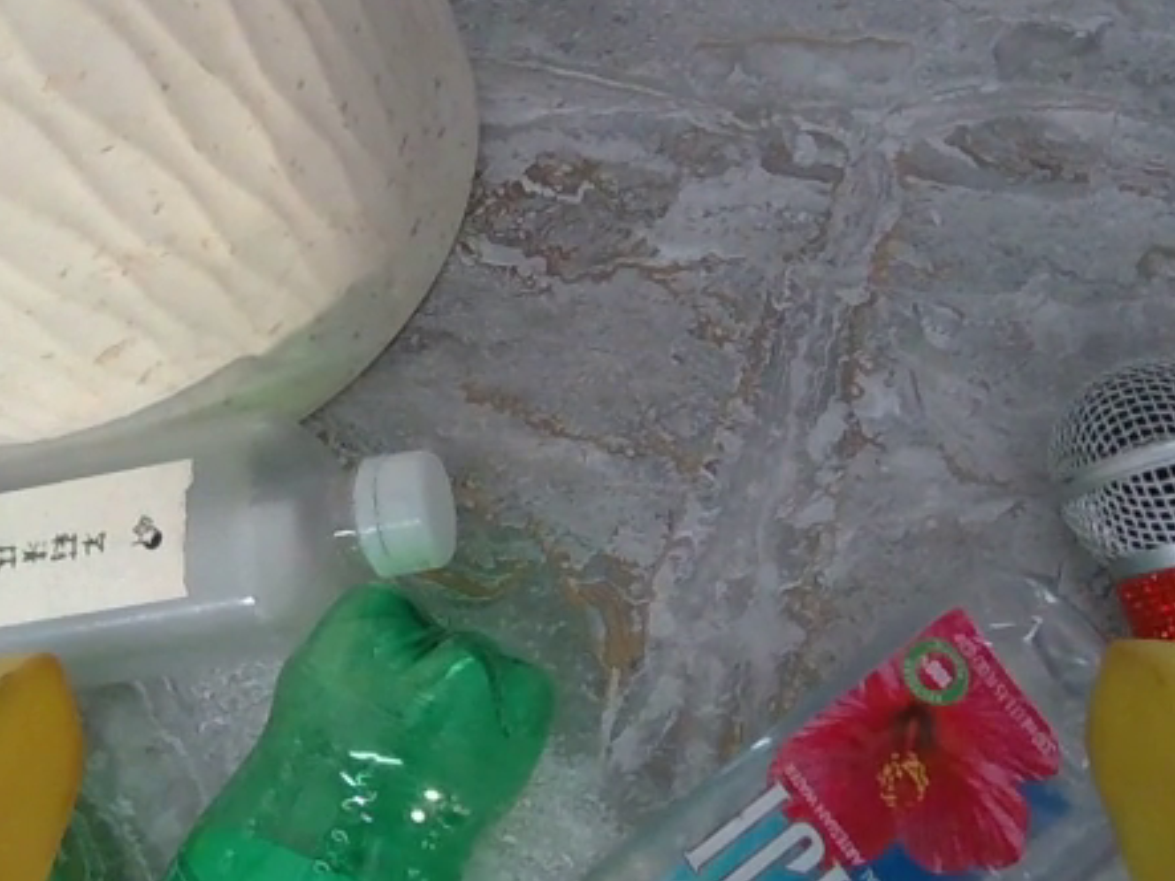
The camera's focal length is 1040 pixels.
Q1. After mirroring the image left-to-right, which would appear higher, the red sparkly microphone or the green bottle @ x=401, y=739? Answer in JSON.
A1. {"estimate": "the red sparkly microphone"}

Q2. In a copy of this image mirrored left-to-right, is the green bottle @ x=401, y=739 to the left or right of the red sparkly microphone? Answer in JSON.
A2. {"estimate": "right"}

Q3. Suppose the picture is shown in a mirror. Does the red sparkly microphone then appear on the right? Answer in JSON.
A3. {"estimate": "no"}

